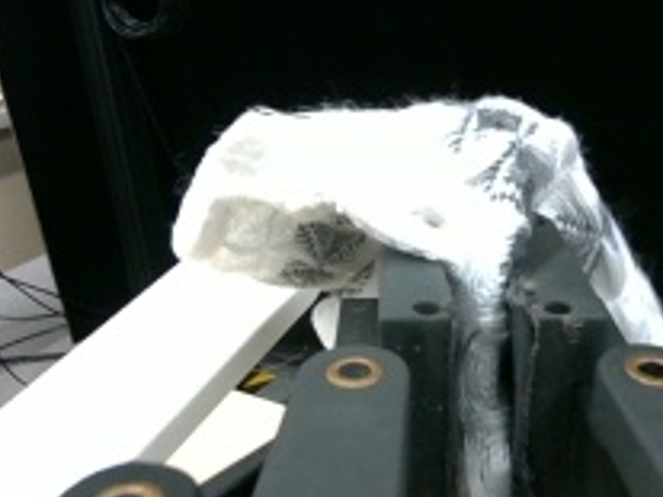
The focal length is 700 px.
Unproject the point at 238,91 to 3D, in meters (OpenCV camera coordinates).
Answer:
(-0.181, -0.311, 1.387)

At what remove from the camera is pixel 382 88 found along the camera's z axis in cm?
122.1

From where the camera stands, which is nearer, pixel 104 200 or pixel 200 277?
pixel 200 277

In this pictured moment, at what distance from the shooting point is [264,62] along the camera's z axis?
1.330 meters

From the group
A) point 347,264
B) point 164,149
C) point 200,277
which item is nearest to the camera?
point 347,264

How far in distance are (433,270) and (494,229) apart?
0.035ft

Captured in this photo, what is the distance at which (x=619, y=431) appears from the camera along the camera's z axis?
6.3 cm

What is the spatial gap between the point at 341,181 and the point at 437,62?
43.34 inches

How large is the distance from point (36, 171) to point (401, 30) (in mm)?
838

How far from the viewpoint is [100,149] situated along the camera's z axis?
1.539 meters

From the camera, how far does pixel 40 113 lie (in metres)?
1.469

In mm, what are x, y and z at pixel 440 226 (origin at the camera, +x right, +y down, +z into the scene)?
(15, -3, 95)

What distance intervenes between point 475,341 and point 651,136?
1.053m

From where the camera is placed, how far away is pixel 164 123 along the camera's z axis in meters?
1.521

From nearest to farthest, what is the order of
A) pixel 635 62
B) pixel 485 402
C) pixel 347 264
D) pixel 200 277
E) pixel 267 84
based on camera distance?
pixel 485 402
pixel 347 264
pixel 200 277
pixel 635 62
pixel 267 84

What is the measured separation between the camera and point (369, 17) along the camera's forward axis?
1178 mm

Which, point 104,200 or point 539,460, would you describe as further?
point 104,200

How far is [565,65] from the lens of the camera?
3.397 feet

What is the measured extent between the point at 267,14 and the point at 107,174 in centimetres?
54.0

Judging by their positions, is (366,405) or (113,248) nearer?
(366,405)

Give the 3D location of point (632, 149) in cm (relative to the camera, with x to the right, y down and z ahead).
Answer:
(46.9, -15.4, 103.4)

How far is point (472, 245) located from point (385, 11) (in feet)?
3.742

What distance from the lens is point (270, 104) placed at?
4.462 ft
